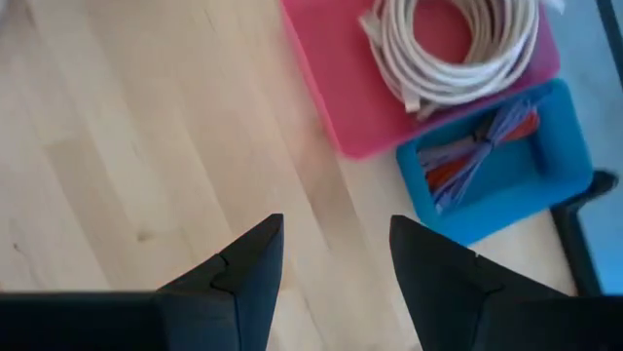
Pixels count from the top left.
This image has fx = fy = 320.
Checking: how far is pixel column 307, row 96 from my camera right now? Tell me briefly. Answer: Roughly 358mm.
How far does pixel column 530, row 185 lie from the point of view of this shot? Tell me briefly. Answer: Maybe 392mm.
Estimate the camera's range to pixel column 436, row 22. Tell me briefly. Answer: Estimated at 371mm.
How far back from the lens is pixel column 433, row 194? Tell me briefly. Answer: Somewhere near 354mm.
In three-dimensional space, how far apart are pixel column 325, row 325 and pixel column 530, row 185? Tell me briefly. Answer: Best guess: 306mm.
How far is pixel column 553, row 196 from where the picture was taken? Answer in a sentence. Answer: I'd estimate 345mm.
What is the distance between the camera and pixel column 325, row 325? Tell me briefly. Answer: Looks like 376mm.
In this photo, does pixel column 27, row 19 lie less than 160mm from the point the shot was taken from? Answer: no
